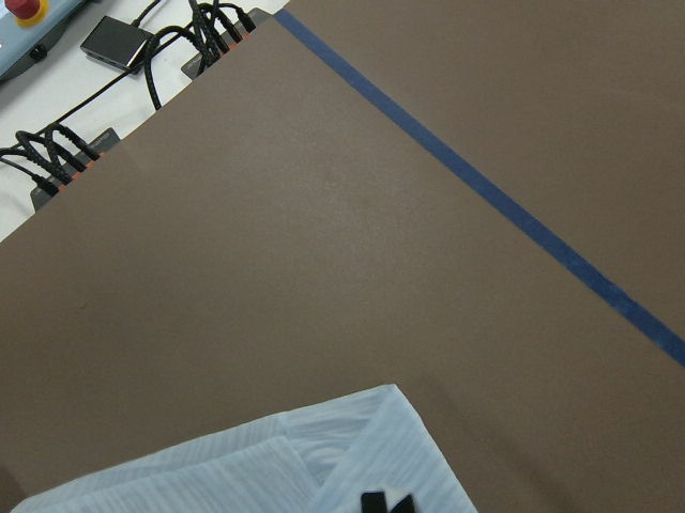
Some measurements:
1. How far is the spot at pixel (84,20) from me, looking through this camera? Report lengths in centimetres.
52.3 centimetres
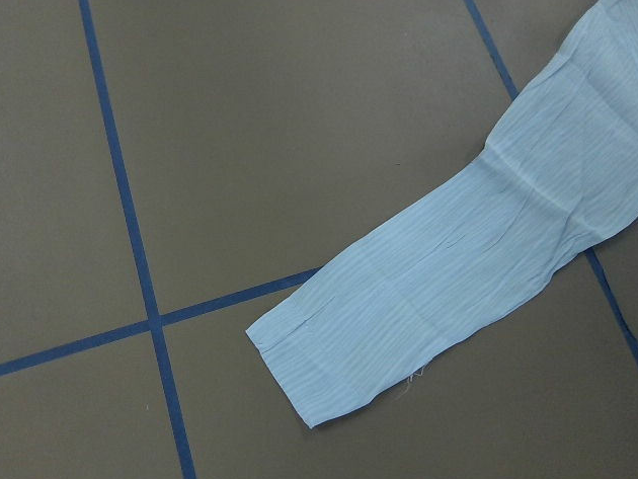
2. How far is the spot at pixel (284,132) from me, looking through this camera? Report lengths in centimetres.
46.4 centimetres
